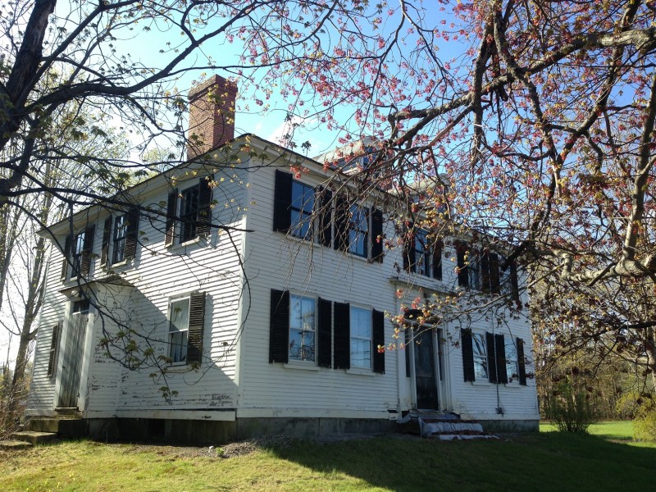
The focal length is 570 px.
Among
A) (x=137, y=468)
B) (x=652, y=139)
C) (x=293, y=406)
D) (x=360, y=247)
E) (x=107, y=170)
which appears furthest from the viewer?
(x=360, y=247)

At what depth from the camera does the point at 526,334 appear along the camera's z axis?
68.5 ft

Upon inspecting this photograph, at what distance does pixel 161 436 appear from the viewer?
13.2m

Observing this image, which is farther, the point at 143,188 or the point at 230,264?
the point at 143,188

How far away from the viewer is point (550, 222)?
801 centimetres

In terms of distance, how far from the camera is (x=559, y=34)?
282 inches

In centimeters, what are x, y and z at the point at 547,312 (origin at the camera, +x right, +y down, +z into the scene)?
(381, 116, 992)

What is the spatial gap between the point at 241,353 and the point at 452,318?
15.1ft

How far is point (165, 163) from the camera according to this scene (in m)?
6.33

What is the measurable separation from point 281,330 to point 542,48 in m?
7.88

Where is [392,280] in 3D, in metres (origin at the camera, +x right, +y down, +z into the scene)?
(1.77, 0.96, 15.73)

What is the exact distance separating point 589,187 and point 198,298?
9.07 meters

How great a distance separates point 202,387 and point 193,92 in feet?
26.2

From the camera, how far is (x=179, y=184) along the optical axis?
14891mm

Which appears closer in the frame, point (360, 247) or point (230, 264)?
point (230, 264)

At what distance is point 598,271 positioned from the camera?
282 inches

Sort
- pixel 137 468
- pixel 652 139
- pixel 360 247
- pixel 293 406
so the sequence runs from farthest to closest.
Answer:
pixel 360 247 → pixel 293 406 → pixel 137 468 → pixel 652 139

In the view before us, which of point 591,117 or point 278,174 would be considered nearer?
point 591,117

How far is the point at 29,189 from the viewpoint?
19.4 ft

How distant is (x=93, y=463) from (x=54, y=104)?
6.45 meters

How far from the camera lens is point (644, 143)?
6.18m

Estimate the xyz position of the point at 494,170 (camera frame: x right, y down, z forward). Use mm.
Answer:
(2271, -1026, 7805)

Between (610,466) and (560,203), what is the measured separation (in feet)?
30.3
